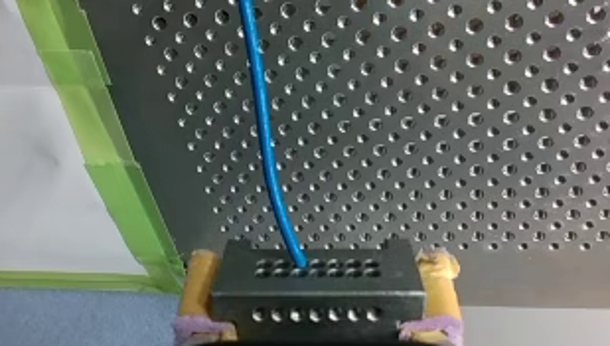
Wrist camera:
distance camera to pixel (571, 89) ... 13.2 inches
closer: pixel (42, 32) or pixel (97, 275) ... pixel (42, 32)
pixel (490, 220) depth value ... 16.0 inches
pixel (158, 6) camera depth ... 13.7 inches
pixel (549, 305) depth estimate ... 17.7 inches
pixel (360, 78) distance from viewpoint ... 13.9 inches
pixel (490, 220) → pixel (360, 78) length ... 5.5 inches
